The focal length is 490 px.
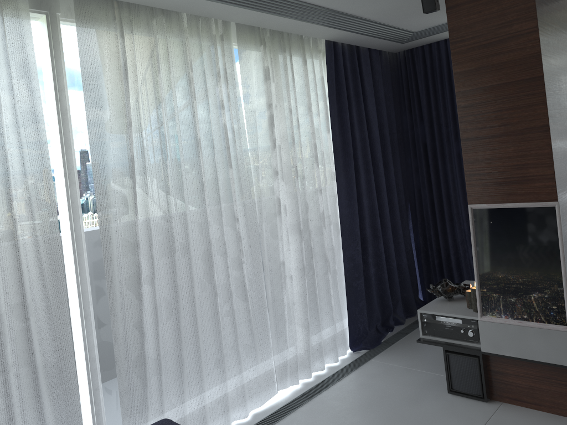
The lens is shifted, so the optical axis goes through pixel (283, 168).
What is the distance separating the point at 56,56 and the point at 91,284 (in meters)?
1.23

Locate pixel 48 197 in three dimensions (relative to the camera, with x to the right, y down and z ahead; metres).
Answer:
(-1.14, 0.14, 2.38)

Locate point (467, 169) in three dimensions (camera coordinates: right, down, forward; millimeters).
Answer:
(1123, 4, 2985)

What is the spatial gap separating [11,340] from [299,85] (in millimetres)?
2509

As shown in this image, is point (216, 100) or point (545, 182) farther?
point (216, 100)

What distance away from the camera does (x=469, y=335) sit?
305cm

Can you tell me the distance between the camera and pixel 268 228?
3.43 meters

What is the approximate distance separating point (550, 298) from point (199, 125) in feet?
7.42

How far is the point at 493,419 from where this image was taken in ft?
9.11

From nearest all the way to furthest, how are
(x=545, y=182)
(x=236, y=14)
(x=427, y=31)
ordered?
(x=545, y=182) < (x=236, y=14) < (x=427, y=31)

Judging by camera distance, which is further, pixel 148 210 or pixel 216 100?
pixel 216 100

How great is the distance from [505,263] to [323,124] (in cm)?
174

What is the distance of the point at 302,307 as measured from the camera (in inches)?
141

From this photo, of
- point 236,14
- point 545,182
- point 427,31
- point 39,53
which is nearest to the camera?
point 39,53

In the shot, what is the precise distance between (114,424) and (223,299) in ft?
2.94

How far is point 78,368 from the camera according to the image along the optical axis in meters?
2.53

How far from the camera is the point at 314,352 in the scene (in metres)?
3.66

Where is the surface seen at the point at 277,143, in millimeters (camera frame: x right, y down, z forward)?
(-42, -182, 3528)

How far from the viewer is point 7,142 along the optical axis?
7.53 feet

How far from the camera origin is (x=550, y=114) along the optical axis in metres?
2.69

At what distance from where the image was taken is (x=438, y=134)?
4562 millimetres

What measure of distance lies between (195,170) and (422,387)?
6.81 feet

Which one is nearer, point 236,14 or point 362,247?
point 236,14
